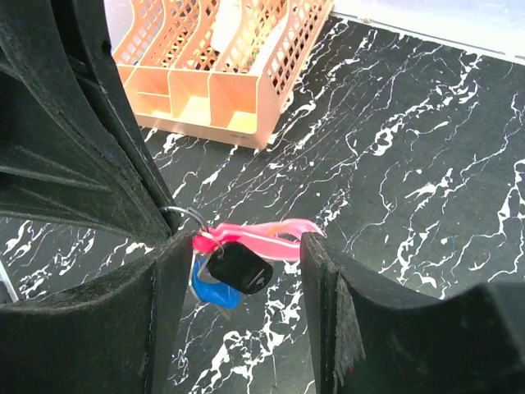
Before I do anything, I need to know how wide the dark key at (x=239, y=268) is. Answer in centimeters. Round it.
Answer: 2 centimeters.
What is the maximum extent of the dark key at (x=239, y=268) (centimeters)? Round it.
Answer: 3 centimeters.
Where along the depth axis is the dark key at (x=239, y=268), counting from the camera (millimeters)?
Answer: 156 millimeters.
